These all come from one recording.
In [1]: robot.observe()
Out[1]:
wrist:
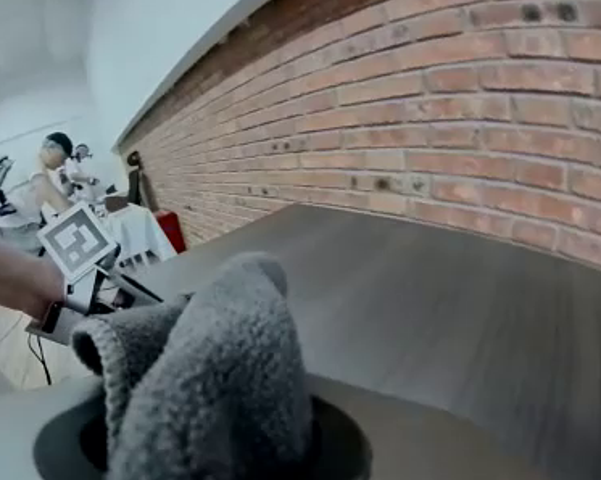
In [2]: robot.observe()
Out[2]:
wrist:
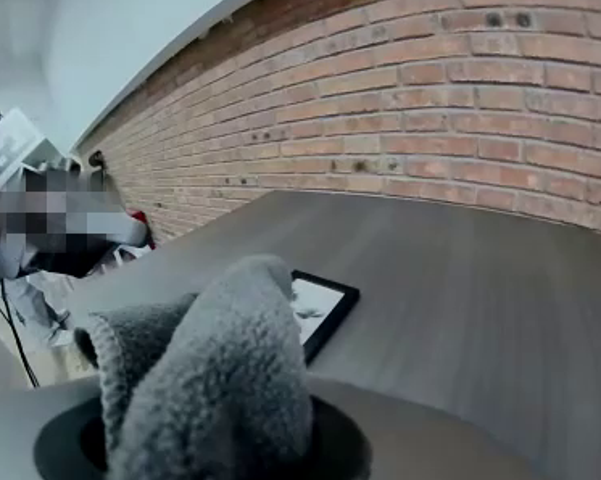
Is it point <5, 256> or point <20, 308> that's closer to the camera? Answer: Point <5, 256>.
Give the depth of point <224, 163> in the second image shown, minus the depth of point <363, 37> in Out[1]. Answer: 52.3 centimetres.
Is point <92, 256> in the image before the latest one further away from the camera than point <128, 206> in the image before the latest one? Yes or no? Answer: No.
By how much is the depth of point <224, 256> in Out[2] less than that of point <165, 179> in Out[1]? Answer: 137.2 centimetres.
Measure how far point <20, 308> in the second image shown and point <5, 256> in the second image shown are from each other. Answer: Roughly 158.3 centimetres.
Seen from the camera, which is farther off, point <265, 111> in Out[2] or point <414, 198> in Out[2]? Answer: Point <265, 111> in Out[2].
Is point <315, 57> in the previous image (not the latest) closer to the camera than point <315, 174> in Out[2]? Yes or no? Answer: Yes.
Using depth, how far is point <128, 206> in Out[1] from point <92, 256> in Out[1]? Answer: Roughly 163.9 centimetres.
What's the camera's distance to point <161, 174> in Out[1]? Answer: Roughly 189.5 centimetres.
